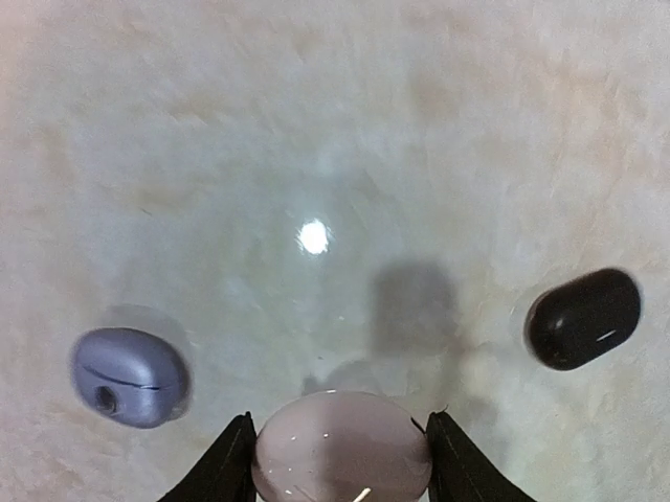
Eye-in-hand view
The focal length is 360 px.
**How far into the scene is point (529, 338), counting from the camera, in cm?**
The camera is 14.9 cm from point (529, 338).

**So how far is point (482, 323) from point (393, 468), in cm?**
I'd say 10.0 cm.

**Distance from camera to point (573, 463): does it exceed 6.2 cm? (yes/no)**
Yes

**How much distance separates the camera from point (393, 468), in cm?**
It's about 7.5 cm away.

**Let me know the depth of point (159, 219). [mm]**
The camera is 170 mm from point (159, 219).

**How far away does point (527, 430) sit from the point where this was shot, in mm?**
About 151 mm from the camera.

